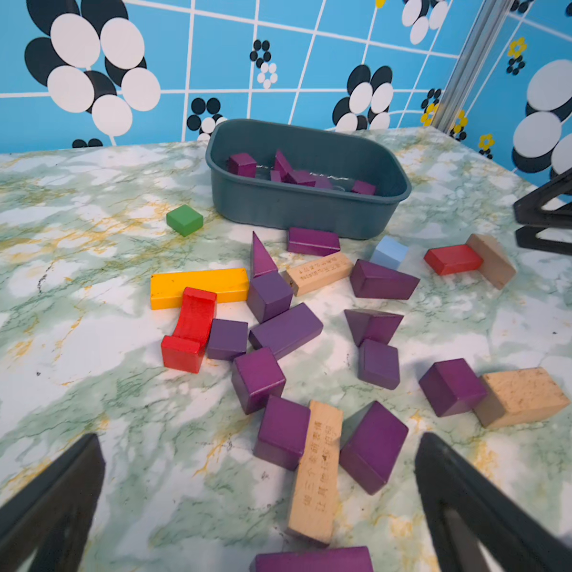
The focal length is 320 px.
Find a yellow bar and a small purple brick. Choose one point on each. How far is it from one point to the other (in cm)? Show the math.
Yellow bar: pixel (229, 282), depth ~ 30.6 cm
Small purple brick: pixel (280, 439), depth ~ 20.2 cm
Gap in the image plane ~ 9.7 cm
Depth gap = 30.6 - 20.2 = 10.4 cm
Straight-line distance = sqrt(gap in the image plane**2 + depth gap**2) = sqrt(9.7**2 + 10.4**2) = 14.2 cm
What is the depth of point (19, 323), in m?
0.264
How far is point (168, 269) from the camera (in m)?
0.330
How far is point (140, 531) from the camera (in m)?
0.183
